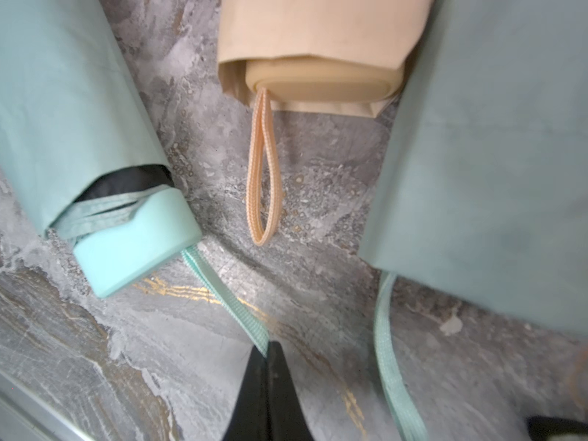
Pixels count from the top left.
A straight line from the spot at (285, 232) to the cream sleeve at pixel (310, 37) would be seven centimetres long.
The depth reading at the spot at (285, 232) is eleven centimetres.
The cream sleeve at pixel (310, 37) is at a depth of six centimetres.
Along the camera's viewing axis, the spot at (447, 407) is eleven centimetres out.
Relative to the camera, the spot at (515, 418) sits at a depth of eleven centimetres.
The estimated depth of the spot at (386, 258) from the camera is seven centimetres.
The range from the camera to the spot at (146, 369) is twelve centimetres.
